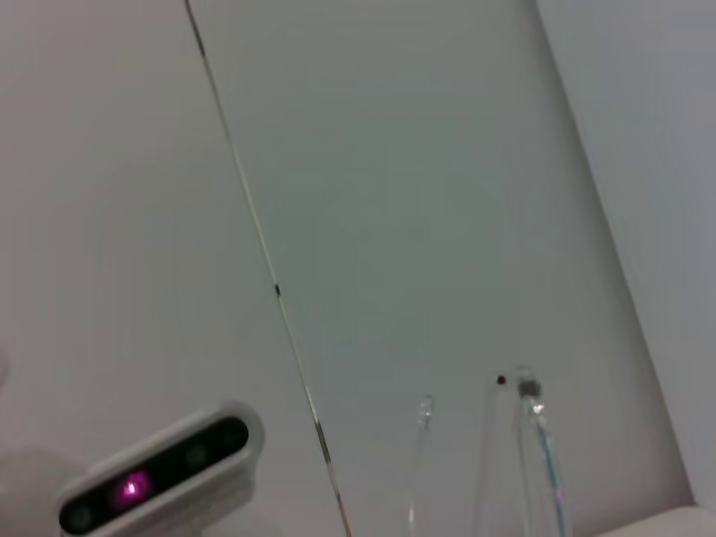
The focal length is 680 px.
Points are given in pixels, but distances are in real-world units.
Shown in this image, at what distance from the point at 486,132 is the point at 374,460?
359 millimetres

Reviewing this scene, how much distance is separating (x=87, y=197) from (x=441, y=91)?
0.367m

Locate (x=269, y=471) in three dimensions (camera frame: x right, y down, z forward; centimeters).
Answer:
(-9.5, 19.8, 67.0)

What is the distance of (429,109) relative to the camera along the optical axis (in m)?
0.705

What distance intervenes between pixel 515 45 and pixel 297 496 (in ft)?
1.684

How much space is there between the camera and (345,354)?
2.242 ft

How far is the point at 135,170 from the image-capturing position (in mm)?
655

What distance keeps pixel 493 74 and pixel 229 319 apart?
374mm

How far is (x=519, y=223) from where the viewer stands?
2.359 ft

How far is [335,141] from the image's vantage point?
2.254 feet

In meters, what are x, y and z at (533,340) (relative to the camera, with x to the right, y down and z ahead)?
(0.177, 0.075, 0.719)

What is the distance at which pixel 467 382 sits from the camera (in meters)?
0.706

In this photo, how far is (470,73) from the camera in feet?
2.342

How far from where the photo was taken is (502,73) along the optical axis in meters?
0.718

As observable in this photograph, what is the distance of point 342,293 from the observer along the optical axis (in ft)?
2.244

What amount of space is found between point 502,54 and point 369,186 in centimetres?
20.1

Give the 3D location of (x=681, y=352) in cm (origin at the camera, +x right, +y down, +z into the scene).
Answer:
(31.7, 8.3, 68.5)

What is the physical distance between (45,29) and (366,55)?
30.8 centimetres
